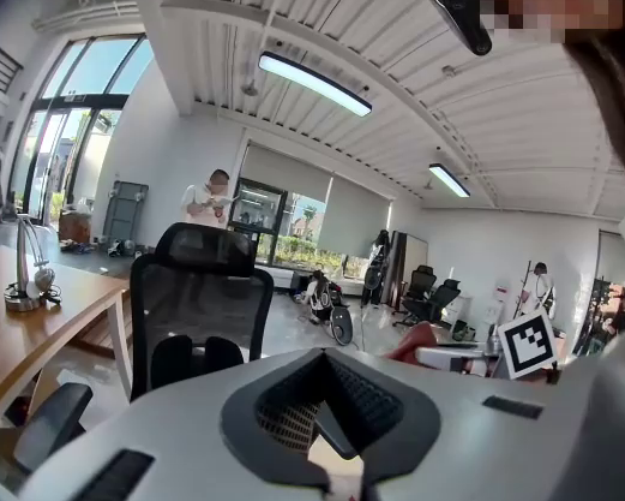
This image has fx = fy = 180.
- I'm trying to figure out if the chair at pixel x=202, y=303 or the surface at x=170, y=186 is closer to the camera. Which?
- The chair at pixel x=202, y=303.
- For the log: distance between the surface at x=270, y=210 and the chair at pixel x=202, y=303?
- 313 cm.
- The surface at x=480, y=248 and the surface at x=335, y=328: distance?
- 383 cm.
